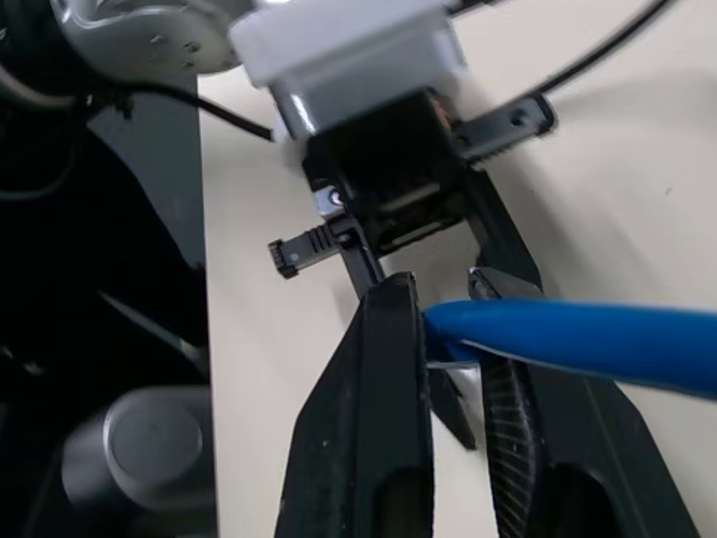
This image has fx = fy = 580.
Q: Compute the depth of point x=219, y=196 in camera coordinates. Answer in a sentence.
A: Measured from the camera, point x=219, y=196 is 11.8 inches away.
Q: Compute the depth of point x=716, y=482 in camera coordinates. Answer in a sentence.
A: Measured from the camera, point x=716, y=482 is 6.4 inches away.
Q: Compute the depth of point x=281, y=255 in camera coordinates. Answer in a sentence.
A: Measured from the camera, point x=281, y=255 is 7.6 inches away.
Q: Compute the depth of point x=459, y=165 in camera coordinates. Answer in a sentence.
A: Measured from the camera, point x=459, y=165 is 6.7 inches away.
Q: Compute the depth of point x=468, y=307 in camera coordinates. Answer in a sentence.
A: Measured from the camera, point x=468, y=307 is 3.0 inches away.
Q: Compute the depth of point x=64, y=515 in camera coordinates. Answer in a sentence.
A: Measured from the camera, point x=64, y=515 is 14.6 inches away.
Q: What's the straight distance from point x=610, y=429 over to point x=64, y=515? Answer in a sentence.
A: Going straight from point x=610, y=429 to point x=64, y=515 covers 15.5 inches.
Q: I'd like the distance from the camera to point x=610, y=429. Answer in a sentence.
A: Measured from the camera, point x=610, y=429 is 2.5 inches away.
